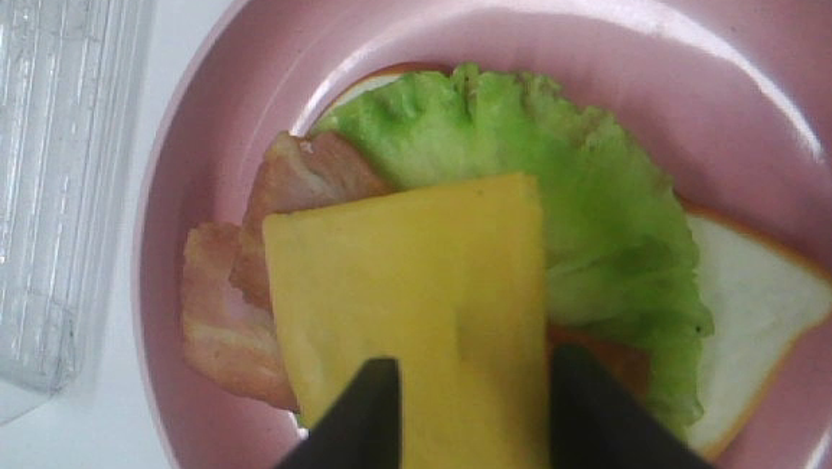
gripper to the slice located at 424,276 move?? left right up down fwd back
Answer in cm.
Answer:
0.6 to the left, 1.8 up, 1.1 forward
gripper to the plate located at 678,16 move?? left right up down fwd back
Answer in cm.
Answer:
5.4 to the right, 5.5 up, 7.8 forward
